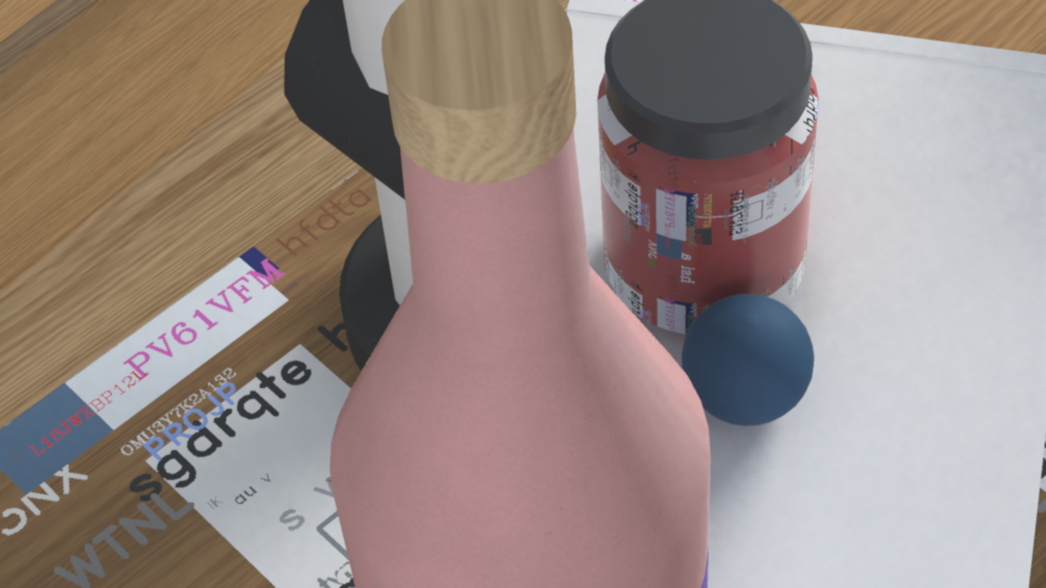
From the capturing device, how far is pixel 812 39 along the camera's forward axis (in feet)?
2.43

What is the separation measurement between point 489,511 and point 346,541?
0.160ft

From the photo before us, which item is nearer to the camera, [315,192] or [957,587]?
[957,587]

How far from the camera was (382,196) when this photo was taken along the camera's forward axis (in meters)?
0.94

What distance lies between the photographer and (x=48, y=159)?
214.3 cm

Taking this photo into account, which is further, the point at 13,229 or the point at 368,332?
the point at 13,229

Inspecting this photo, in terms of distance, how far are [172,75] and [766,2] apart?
165.7cm

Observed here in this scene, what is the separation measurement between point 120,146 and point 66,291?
0.19 m

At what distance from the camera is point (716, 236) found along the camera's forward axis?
24.37 inches

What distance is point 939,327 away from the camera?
66.2 cm

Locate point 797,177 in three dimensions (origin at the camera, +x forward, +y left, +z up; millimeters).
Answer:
(617, -80, 34)

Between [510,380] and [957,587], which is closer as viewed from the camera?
[510,380]

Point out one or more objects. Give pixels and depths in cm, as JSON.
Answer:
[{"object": "jar", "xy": [705, 155], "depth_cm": 59.5}]

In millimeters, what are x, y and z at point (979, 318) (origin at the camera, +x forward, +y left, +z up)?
(663, -144, -8)

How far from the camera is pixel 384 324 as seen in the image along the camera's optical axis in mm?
1001

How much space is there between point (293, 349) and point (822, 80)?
1.283 feet

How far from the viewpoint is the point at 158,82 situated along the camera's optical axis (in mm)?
2201

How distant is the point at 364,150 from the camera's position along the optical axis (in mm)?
894
